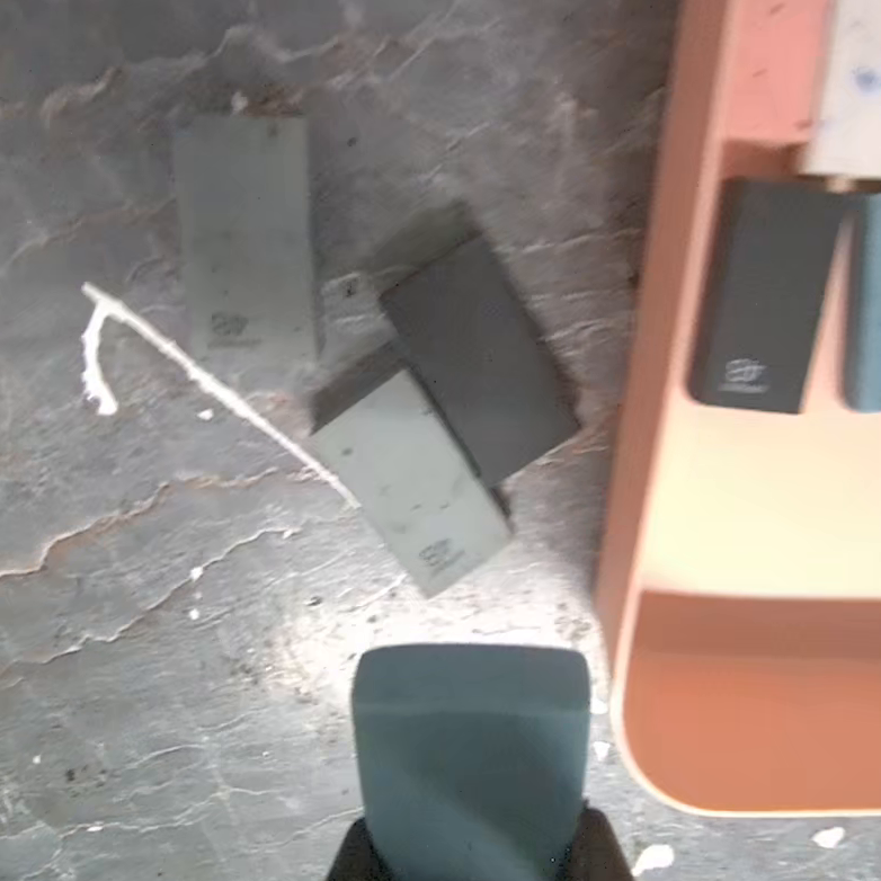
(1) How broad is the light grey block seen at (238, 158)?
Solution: approx. 0.024 meters
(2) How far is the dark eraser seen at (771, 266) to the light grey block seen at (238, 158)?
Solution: approx. 0.106 meters
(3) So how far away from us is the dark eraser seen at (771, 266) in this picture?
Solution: approx. 0.155 meters
